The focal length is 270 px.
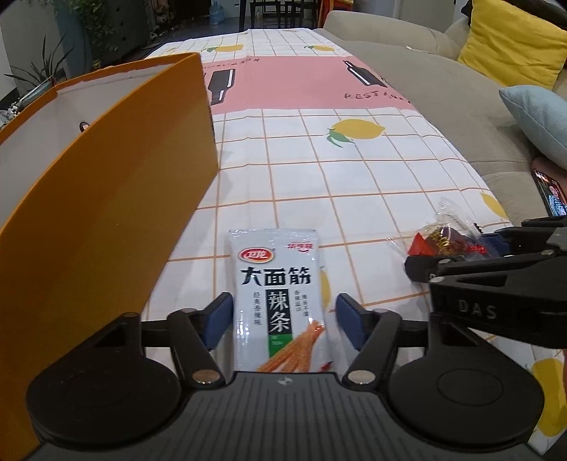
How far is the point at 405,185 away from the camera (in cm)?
23.1

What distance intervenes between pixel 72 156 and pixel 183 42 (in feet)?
3.052

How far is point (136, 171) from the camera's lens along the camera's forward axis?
12.8 centimetres

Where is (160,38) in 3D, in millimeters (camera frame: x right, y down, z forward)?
(-1910, -3033, 2833)

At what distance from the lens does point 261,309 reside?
148 millimetres

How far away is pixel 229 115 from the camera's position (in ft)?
1.011

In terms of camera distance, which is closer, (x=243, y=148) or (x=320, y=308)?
(x=320, y=308)

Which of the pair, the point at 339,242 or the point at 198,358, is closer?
the point at 198,358

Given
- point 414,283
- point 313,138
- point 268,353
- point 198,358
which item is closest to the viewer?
point 198,358

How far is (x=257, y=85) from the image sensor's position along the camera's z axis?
1.217 feet

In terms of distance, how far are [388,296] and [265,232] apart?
0.313 feet

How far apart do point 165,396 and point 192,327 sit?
0.125 feet

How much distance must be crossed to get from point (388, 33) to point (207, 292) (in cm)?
106.1

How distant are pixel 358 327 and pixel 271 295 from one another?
6.2 cm

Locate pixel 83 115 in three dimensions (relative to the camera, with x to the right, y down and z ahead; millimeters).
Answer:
(-231, -141, 212)

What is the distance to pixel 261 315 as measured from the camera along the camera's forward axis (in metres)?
0.146

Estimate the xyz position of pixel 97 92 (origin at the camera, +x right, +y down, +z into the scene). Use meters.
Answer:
(-0.191, -0.148, 0.187)

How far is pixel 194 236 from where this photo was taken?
7.70 inches

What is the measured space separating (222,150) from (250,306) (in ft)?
0.592

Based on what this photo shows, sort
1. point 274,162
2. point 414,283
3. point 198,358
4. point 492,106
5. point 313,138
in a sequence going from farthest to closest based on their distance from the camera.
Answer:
point 492,106 > point 313,138 > point 274,162 > point 414,283 > point 198,358

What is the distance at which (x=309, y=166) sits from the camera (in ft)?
0.805

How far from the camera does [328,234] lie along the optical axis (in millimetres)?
197

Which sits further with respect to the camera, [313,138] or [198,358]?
[313,138]
